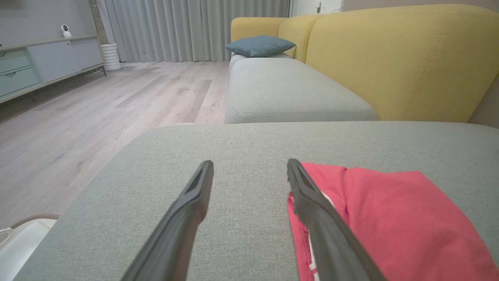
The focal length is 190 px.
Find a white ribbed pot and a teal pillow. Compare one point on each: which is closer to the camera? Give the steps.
White ribbed pot: at (111, 56), depth ≈ 272.9 cm
Teal pillow: at (259, 45), depth ≈ 162.4 cm
Depths: 162.4 < 272.9
Closer to the camera: teal pillow
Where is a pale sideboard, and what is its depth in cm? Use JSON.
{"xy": [39, 62], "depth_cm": 160.9}
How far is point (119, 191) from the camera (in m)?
0.30
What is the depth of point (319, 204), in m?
0.07
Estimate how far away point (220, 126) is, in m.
0.51
